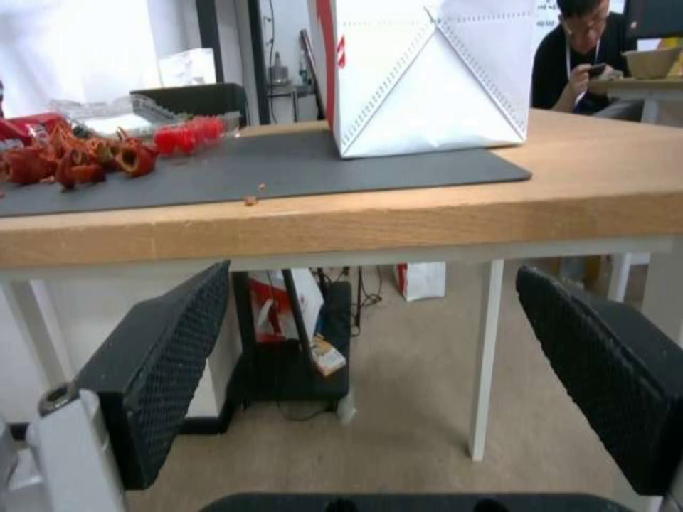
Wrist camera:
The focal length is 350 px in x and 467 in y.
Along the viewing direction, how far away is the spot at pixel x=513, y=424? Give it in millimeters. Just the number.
1118
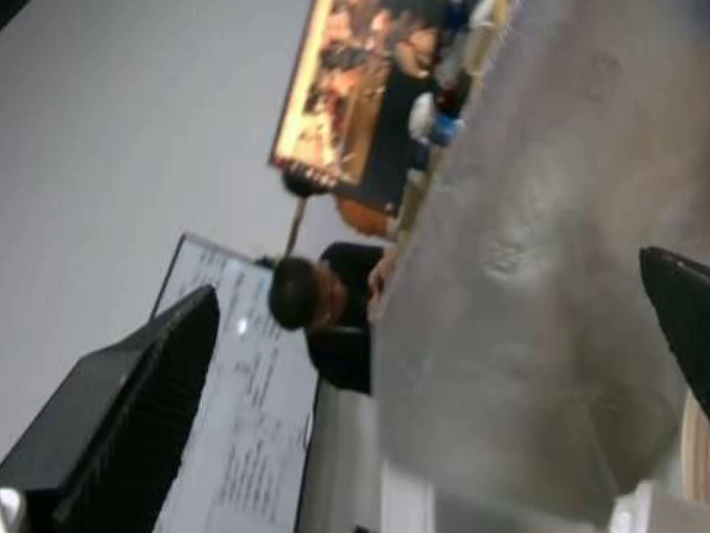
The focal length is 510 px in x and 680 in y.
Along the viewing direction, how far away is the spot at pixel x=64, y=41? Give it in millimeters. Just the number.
3049
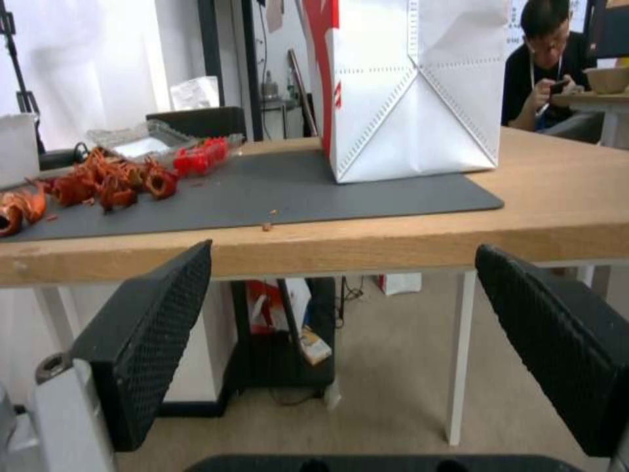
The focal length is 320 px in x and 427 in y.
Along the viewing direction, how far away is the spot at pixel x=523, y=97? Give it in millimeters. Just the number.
1694
